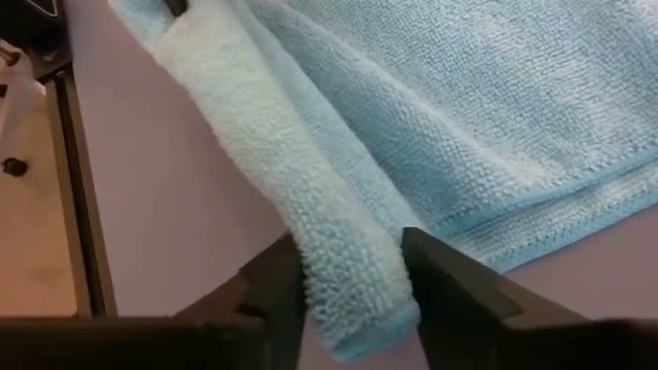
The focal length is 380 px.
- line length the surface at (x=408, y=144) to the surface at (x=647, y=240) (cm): 8.6
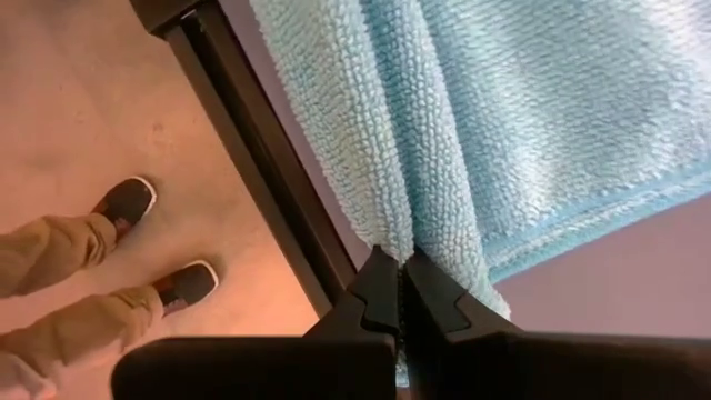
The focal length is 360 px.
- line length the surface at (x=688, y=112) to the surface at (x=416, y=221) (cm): 8.0
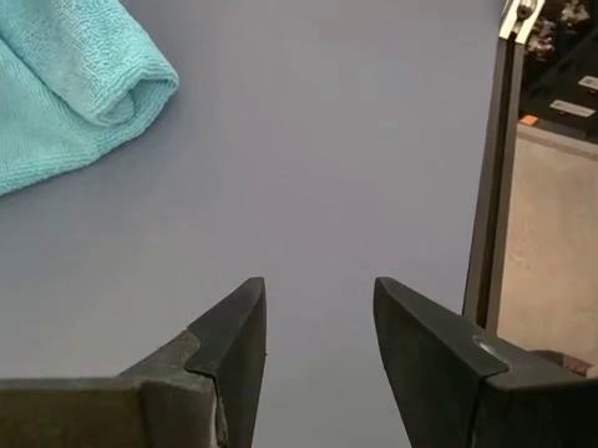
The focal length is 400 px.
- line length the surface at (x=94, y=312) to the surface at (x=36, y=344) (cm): 2.9
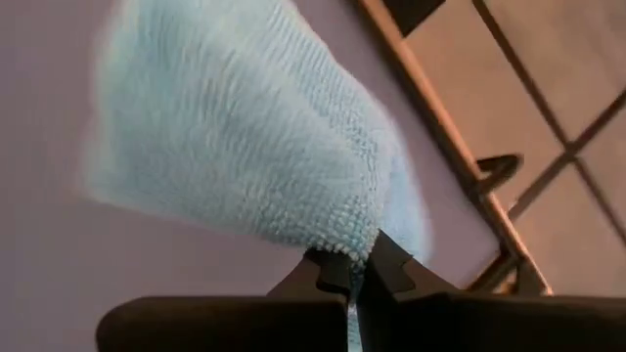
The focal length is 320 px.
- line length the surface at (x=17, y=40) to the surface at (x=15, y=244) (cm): 20.7
